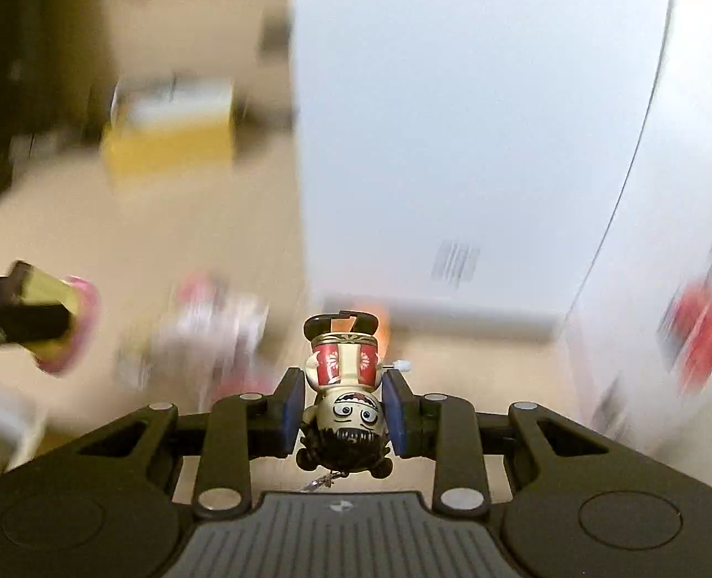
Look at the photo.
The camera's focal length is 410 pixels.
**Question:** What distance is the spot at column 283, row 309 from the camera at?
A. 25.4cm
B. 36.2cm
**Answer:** B

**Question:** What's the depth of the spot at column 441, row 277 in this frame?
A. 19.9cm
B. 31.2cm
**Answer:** B

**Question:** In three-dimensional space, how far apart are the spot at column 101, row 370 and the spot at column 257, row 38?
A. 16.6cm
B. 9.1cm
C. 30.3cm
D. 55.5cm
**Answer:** D

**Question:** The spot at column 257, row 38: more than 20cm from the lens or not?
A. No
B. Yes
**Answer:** B

